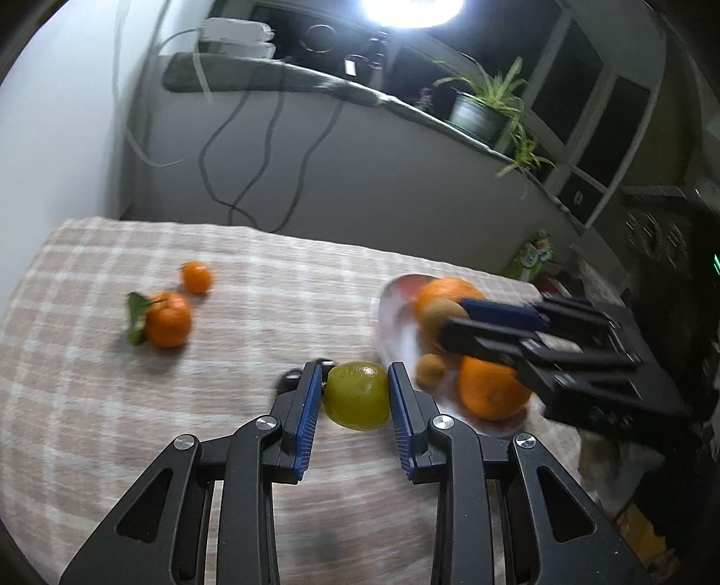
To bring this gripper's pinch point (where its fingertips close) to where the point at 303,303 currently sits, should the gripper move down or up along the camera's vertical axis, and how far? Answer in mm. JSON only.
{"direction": "up", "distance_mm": 31}

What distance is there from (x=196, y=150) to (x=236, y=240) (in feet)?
1.011

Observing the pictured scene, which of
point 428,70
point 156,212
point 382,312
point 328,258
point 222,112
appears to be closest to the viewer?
point 382,312

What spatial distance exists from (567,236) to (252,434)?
131.1cm

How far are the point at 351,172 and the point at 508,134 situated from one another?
15.06 inches

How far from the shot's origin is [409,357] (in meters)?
0.232

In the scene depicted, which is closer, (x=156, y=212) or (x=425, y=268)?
(x=425, y=268)

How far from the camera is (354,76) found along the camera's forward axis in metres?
0.405

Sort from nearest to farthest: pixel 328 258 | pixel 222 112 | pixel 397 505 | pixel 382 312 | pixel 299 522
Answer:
pixel 299 522
pixel 397 505
pixel 382 312
pixel 328 258
pixel 222 112

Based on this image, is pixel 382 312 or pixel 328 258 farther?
pixel 328 258

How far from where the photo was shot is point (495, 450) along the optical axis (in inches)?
2.68

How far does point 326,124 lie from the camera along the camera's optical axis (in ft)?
1.469

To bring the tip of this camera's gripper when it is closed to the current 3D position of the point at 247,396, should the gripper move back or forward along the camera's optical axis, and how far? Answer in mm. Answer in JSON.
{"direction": "forward", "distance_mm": 32}

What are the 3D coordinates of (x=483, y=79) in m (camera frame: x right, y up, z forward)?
(0.680, 1.169, 1.007)

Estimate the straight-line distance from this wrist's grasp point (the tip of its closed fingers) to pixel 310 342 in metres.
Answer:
0.091

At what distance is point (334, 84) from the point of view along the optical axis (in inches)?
15.57

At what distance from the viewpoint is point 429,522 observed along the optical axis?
13.3 cm

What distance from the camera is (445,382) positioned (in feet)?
0.741

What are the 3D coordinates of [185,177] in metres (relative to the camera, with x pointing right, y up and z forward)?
(-0.332, 0.238, 0.429)

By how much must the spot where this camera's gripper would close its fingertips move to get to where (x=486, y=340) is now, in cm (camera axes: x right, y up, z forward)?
(6.4, 1.5, -0.8)

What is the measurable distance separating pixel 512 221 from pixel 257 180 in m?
0.770

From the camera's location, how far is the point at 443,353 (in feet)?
0.820

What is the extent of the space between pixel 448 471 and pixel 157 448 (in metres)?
0.152

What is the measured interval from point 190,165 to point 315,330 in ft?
1.450

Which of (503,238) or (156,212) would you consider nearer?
(156,212)

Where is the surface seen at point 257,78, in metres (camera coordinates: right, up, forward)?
(-0.169, 0.384, 0.344)

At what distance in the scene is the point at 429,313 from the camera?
0.153 metres
